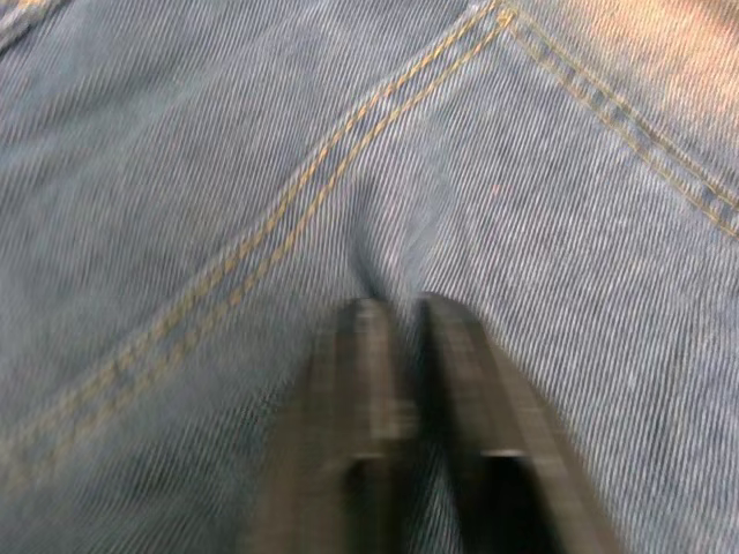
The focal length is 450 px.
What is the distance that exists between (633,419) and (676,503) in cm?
1.6

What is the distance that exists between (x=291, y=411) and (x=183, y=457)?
3.0 centimetres

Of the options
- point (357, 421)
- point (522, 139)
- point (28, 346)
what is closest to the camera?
point (357, 421)

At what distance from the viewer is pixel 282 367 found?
89mm

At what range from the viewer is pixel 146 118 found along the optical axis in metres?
0.100

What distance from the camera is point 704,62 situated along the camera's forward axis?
11.7 centimetres

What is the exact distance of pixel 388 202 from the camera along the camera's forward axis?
0.329ft

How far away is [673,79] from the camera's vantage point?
0.116 meters

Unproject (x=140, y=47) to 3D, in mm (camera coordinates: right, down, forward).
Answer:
(-54, -53, 105)

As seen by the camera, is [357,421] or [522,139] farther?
[522,139]

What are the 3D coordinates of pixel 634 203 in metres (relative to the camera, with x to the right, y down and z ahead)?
(0.064, -0.016, 0.108)

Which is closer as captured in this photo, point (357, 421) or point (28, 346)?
point (357, 421)

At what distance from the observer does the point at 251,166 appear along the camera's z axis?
97 millimetres

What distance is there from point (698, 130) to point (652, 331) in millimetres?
54

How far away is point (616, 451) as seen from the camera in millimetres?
87

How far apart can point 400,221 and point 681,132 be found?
0.076m

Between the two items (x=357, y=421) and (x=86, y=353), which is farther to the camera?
(x=86, y=353)

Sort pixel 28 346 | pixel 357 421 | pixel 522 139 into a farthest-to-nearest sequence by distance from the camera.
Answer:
1. pixel 522 139
2. pixel 28 346
3. pixel 357 421

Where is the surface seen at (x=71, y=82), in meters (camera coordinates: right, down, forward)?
(-0.068, -0.043, 0.101)

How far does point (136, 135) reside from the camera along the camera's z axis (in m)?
0.098

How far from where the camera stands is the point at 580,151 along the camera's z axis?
111 millimetres

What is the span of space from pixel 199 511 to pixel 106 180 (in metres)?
0.068
